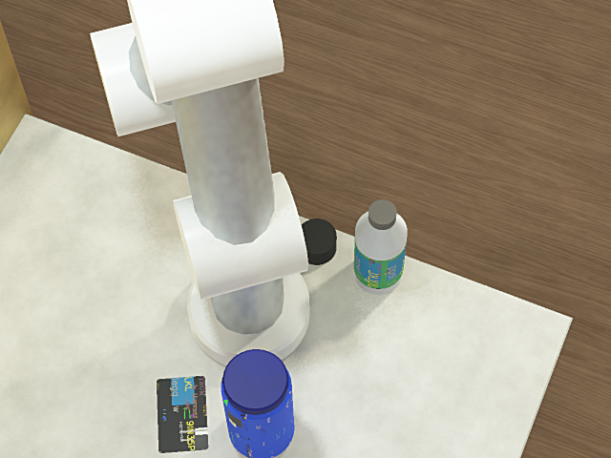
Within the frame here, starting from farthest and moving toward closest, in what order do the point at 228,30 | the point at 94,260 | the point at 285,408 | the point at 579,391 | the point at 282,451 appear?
the point at 579,391, the point at 94,260, the point at 282,451, the point at 285,408, the point at 228,30

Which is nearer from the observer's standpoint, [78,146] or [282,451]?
[282,451]

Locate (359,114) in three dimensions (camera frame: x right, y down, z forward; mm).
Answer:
(95, -203, 2502)

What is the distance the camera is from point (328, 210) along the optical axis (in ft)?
7.917

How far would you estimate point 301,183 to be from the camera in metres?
2.438

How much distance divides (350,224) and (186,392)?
880 millimetres

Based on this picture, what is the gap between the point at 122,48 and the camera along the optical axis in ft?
4.398

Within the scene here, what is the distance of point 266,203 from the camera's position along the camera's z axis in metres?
1.368

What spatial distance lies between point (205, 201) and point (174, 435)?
0.322 m

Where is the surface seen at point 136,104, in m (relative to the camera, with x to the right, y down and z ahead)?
(-0.160, -0.118, 1.344)

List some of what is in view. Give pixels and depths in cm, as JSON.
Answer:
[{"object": "cap", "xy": [319, 240], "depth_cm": 161.9}, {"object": "jar", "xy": [258, 404], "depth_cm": 140.0}]

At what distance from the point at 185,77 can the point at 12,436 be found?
0.549m

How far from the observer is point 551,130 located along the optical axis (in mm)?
2481

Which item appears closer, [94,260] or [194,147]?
[194,147]

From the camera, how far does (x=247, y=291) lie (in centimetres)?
146.3

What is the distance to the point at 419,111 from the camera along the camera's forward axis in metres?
2.503

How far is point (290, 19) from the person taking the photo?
2599mm

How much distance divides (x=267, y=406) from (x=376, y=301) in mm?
263
